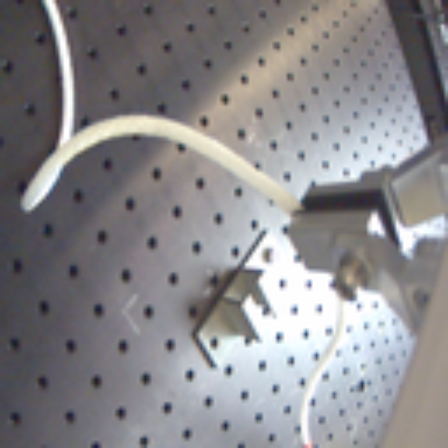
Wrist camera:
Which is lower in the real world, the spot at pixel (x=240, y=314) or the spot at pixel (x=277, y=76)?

It's the spot at pixel (x=277, y=76).

